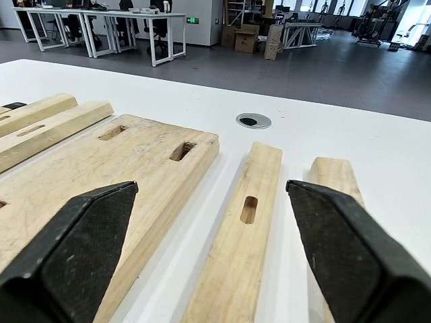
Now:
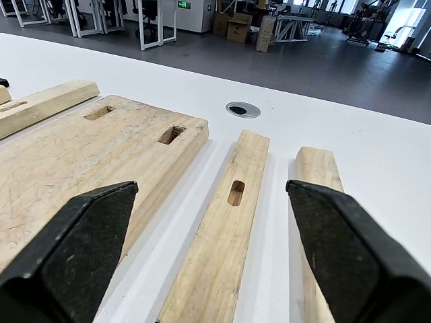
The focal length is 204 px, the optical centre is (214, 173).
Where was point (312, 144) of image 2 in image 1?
[327, 153]
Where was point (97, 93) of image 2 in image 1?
[111, 112]
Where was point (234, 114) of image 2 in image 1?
[244, 126]
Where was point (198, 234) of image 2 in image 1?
[210, 256]
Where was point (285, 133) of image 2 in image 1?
[297, 143]
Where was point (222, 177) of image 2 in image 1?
[234, 193]
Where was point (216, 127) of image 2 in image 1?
[226, 140]
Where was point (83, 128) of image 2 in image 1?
[97, 148]
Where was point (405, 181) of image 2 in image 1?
[430, 189]
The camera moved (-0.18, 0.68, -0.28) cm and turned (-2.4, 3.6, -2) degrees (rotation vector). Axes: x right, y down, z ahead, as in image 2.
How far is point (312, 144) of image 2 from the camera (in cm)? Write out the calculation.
Same point in image 1: (327, 153)
Lens distortion: small
Without the rotation = (327, 153) rotated by (2.4, -3.6, 2) degrees = (312, 149)
Disparity in y = 149 − 144 = 5 px, too small to triangulate
Estimated depth ≈ 28.5 cm
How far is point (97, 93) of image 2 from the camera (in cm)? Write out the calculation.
Same point in image 1: (111, 112)
Lens distortion: small
Without the rotation = (111, 112) rotated by (2.4, -3.6, 2) degrees = (95, 96)
Disparity in y = 96 − 93 = 3 px, too small to triangulate
Estimated depth ≈ 31.3 cm
